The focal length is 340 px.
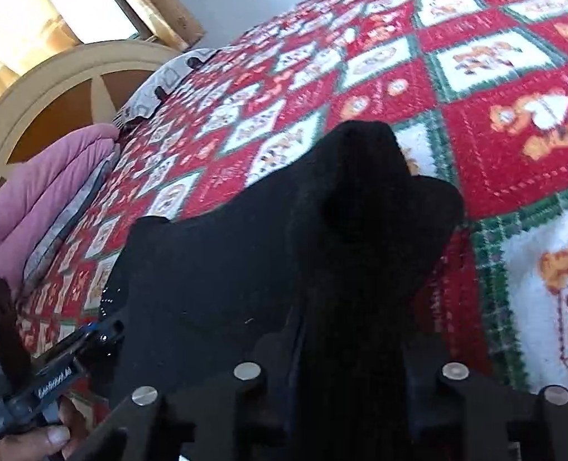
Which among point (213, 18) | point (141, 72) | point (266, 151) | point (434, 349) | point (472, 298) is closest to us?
point (434, 349)

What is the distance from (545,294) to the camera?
8.5cm

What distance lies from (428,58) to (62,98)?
1.48 meters

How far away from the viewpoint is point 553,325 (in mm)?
78

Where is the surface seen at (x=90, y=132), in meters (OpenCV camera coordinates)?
(-0.617, -0.288, 0.914)

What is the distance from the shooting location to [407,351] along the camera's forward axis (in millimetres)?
79

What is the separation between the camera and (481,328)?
96mm

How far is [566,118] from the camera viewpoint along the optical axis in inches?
4.36

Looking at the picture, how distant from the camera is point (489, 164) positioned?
13.2 cm

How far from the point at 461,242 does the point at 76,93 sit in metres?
1.60

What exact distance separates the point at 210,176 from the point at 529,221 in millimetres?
324

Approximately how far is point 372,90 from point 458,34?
0.338ft

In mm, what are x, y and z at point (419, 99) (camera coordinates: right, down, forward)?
(88, -88, 204)

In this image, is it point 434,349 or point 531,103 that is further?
point 531,103

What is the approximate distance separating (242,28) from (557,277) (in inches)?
104.54

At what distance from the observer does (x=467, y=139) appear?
0.15m

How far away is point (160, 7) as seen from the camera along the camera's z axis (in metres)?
1.61

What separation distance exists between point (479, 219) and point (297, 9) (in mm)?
1270

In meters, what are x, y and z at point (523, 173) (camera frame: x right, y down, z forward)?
(0.098, -0.024, 0.116)

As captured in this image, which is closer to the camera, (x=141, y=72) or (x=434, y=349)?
(x=434, y=349)

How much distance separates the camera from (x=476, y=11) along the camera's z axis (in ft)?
0.88

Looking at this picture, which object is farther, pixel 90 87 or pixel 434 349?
pixel 90 87

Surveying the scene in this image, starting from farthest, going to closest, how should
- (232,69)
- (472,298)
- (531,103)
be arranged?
1. (232,69)
2. (531,103)
3. (472,298)
